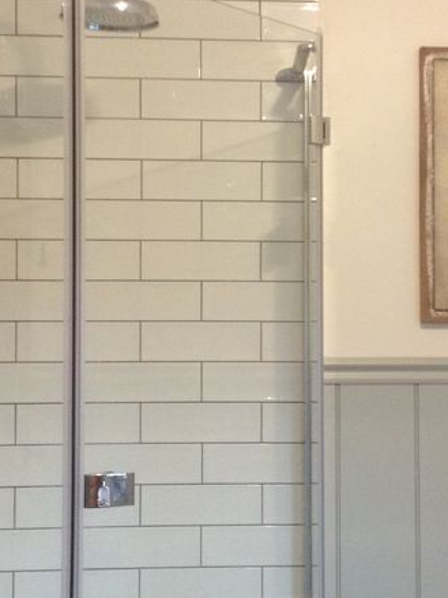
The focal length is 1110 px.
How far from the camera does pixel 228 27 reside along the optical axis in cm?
229

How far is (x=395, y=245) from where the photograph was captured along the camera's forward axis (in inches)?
110

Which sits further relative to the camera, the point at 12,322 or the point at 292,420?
the point at 292,420

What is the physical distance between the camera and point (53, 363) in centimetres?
196

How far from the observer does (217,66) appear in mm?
2266

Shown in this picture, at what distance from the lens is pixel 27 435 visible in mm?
1986

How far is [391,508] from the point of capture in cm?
273

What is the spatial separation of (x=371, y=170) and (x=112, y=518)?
120cm

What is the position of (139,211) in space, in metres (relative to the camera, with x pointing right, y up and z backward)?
(-0.16, 0.16, -2.09)

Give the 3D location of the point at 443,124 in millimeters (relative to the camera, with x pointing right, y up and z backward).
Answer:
(554, 441, -2780)

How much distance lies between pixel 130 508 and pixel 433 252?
1.11 meters

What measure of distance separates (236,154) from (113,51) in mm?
343

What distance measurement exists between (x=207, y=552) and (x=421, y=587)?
0.75 m

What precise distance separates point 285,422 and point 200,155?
0.60 m

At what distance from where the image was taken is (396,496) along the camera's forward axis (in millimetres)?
2729

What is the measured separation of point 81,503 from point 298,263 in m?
0.74

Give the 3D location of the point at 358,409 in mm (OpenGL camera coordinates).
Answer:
(337, -275, -2745)

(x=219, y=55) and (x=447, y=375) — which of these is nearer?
(x=219, y=55)

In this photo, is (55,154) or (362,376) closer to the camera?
(55,154)

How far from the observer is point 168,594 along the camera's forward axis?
7.06 feet

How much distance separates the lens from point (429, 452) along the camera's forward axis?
274cm
